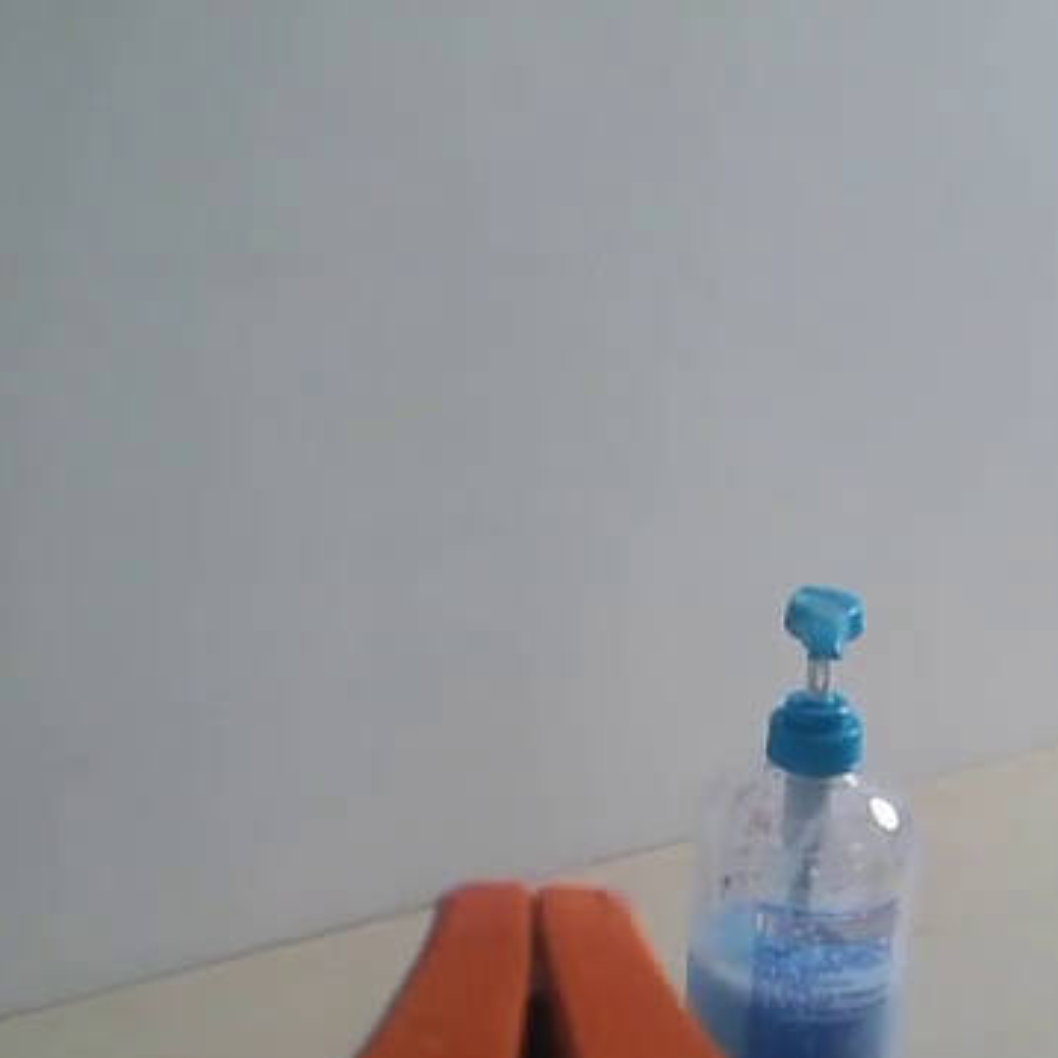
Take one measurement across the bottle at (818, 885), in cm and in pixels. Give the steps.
Physical size ≈ 7.8 cm
Edge pixels: (699, 872), (907, 895)
Apparent size = √((907 - 699)² + (895 - 872)²) = 209 px
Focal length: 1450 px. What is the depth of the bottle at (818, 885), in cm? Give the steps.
Distance = focal length · physical size / apparent size = 1450 · 7.8 / 209 = 54.1 cm
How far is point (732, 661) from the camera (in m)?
0.857
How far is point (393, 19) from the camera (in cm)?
63.5
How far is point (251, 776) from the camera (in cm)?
73.1
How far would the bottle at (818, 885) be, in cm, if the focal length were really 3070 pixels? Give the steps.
Distance = focal length · physical size / apparent size = 3070 · 7.8 / 209 = 114.6 cm
